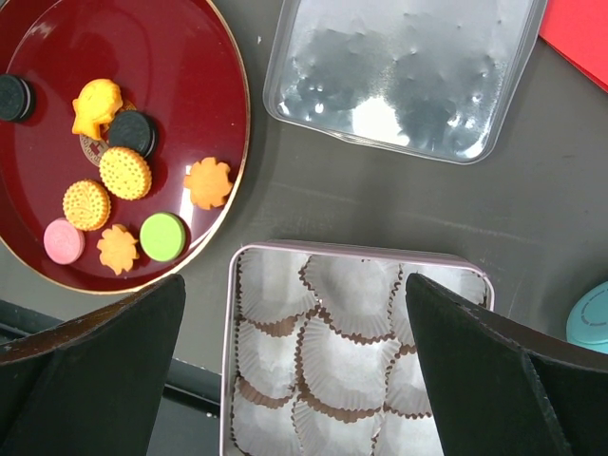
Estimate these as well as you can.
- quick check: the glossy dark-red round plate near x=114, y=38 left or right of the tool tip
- Left
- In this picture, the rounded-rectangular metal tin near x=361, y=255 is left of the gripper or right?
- Right
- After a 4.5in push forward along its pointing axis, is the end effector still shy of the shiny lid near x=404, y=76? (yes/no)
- Yes
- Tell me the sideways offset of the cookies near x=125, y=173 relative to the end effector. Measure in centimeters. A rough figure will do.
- 15cm to the left
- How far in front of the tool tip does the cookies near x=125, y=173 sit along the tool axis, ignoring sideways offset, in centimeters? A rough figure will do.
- 17cm
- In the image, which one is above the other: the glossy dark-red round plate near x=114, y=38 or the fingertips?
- The glossy dark-red round plate near x=114, y=38
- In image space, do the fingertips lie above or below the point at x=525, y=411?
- Above
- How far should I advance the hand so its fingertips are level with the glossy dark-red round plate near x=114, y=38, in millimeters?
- 282mm
